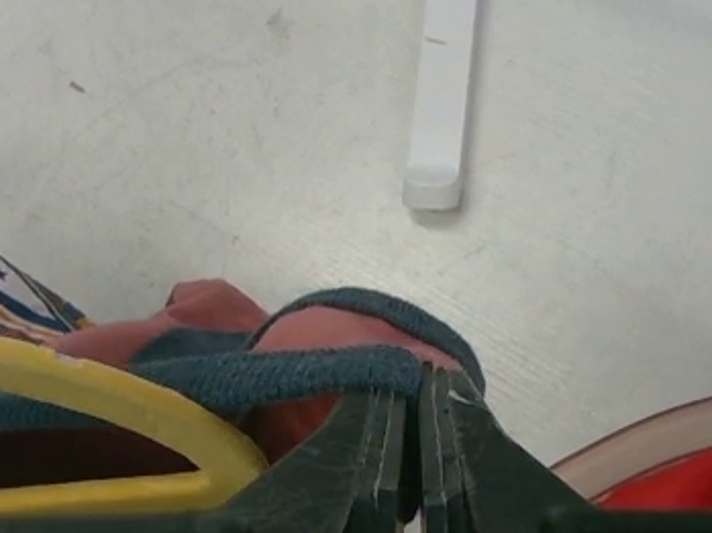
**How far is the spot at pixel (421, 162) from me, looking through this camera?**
Approx. 428 millimeters

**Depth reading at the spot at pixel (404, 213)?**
Approx. 442 millimeters

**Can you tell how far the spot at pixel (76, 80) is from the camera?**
Approx. 505 millimeters

